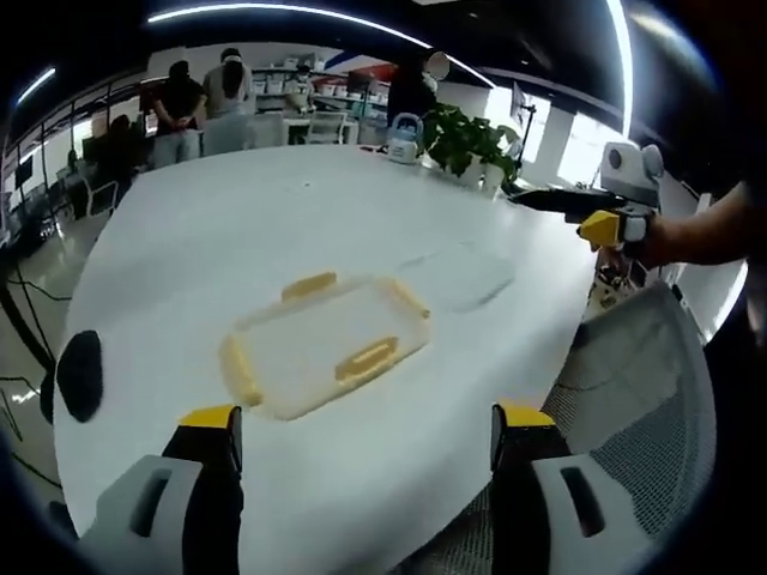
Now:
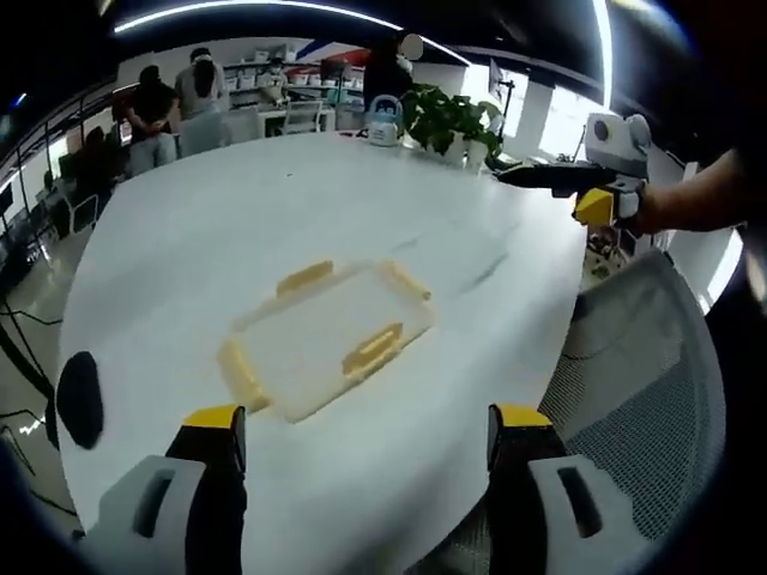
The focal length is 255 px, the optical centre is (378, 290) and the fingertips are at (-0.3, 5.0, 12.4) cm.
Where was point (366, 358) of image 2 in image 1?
[359, 368]
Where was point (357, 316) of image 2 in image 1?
[356, 328]
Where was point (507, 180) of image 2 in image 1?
[519, 201]
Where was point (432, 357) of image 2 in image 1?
[425, 373]
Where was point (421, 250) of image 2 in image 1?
[428, 269]
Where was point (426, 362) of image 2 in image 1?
[418, 377]
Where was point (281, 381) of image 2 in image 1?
[279, 382]
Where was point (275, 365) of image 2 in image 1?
[272, 366]
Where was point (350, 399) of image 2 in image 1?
[342, 405]
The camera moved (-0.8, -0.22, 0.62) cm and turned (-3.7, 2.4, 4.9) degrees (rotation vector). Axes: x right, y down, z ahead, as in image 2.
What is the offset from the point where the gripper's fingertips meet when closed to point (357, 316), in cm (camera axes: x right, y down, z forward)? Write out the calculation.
Match in image 1: (356, 328)
Lens distortion: small
Without the rotation = (356, 328) rotated by (3.7, -2.4, -4.9) degrees = (348, 314)
Shift in x = 348 - 357 = -9 px, too small to triangulate
Depth by eye: about 23.3 cm
Right of the camera = (x - centre x) * depth / focal length = (357 - 378) * 23.3 / 255 = -1.9 cm
Down from the camera = (y - centre y) * depth / focal length = (316 - 290) * 23.3 / 255 = 2.4 cm
From the fingertips = (right, down, depth) - fingertips = (-1.9, 2.4, 23.3) - (-0.3, 5.0, 12.4) = (-1.6, -2.6, 10.9) cm
Between the fingers? no
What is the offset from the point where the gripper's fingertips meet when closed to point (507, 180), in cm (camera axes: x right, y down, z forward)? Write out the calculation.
Match in image 1: (519, 201)
Lens distortion: too large to triangulate
Depth by eye: about 24.5 cm
Right of the camera: about 14.8 cm
Down from the camera: about -12.7 cm
From the fingertips = (right, down, depth) - fingertips = (14.8, -12.7, 24.5) - (-0.3, 5.0, 12.4) = (15.1, -17.7, 12.1) cm
Between the fingers? no
